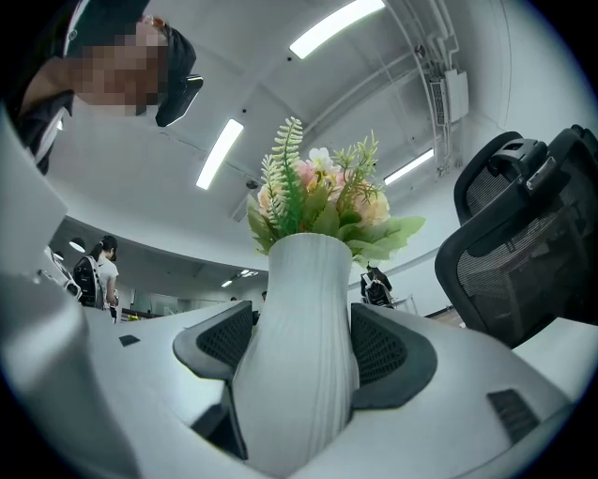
Say how much deeper the spot at <260, 262> sits than the spot at <224, 174>. (Unit: feet) Just the number. 4.1
am i right that the spot at <412, 276> is further from camera than the spot at <302, 108>
True or false? true
How far is it from the spot at <243, 252> over to the spot at <412, 276>, in feet? Just the number. 14.9
